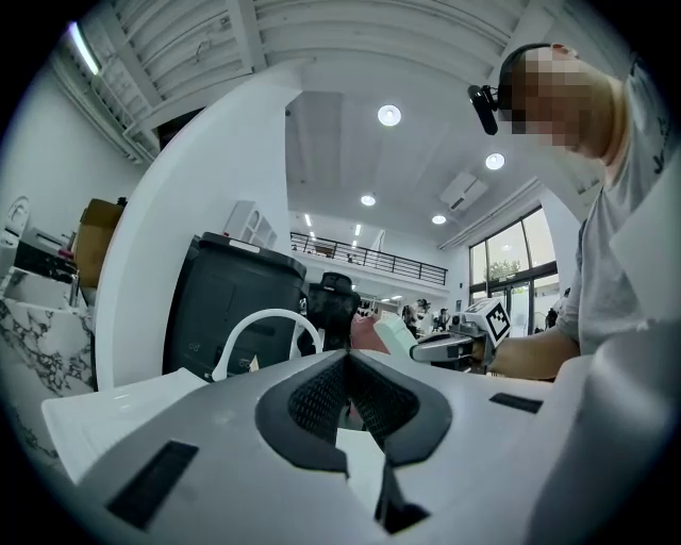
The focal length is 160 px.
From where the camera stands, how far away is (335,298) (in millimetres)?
1346

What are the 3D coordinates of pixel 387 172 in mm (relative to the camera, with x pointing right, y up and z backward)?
(1624, 3578, -5156)

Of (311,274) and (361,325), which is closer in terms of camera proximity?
(361,325)

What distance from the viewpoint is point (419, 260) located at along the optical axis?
6.62 meters

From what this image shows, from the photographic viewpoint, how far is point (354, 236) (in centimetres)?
695.4

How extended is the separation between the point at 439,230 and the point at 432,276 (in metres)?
2.14

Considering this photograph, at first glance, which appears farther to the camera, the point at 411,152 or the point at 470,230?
the point at 470,230

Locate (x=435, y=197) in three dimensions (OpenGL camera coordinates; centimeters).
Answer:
(358.2, 288.0, -537.8)

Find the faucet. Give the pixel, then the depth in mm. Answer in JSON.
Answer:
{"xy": [263, 314], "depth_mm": 298}

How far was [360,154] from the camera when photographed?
4815mm

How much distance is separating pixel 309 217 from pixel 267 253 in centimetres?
671.0

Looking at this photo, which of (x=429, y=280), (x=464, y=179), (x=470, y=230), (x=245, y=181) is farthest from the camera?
(x=429, y=280)

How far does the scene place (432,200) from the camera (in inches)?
218.41

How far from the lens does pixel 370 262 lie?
667.4 cm

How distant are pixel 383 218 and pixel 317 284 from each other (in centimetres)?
602.7

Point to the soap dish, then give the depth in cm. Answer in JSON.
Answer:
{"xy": [393, 335], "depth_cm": 26.0}

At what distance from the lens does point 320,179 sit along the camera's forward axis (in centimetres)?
616.1

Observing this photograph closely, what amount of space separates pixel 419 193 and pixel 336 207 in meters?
3.40

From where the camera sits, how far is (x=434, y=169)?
4390 millimetres
